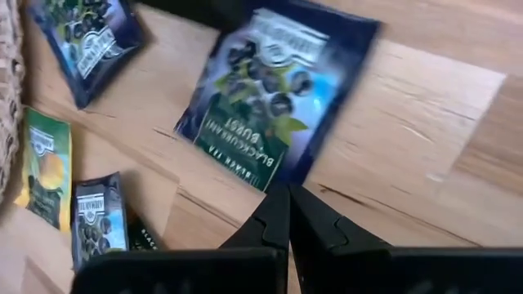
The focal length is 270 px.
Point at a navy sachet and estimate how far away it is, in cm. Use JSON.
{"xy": [274, 93], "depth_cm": 10.0}
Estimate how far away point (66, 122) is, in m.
0.143
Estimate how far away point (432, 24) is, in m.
0.079
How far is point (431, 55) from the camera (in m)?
0.080
